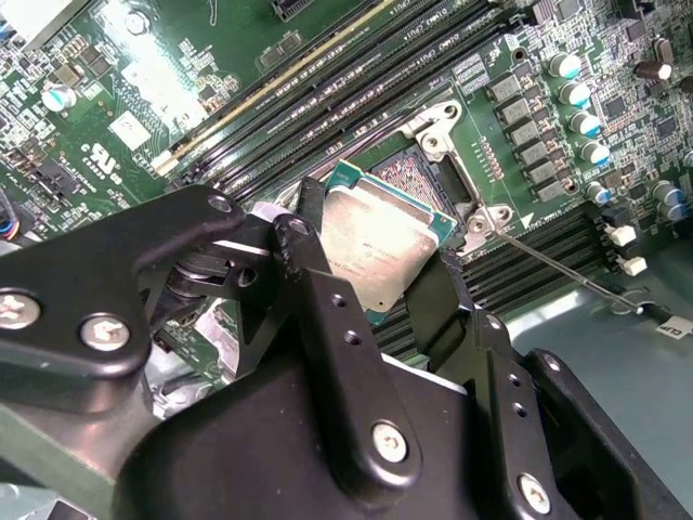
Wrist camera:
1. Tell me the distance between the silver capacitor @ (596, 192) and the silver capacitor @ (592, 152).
Roughly 0.020 m
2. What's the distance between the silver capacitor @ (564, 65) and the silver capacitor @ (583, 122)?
Roughly 0.025 m
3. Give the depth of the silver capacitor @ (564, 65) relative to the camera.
Roughly 0.160 m
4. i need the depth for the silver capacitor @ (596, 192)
Roughly 0.190 m
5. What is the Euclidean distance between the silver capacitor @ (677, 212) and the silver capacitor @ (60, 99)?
Roughly 0.264 m
